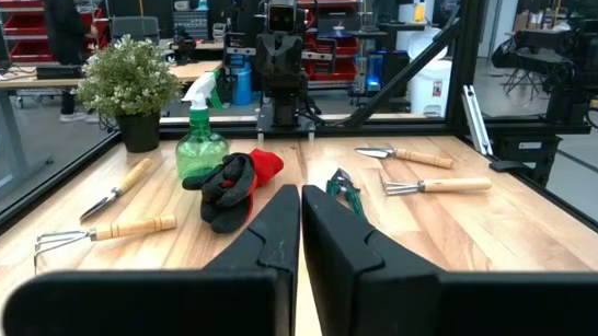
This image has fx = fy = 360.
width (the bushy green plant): 6in.
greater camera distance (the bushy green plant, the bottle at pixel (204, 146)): The bushy green plant.
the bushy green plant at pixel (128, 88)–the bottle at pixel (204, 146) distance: 8in.
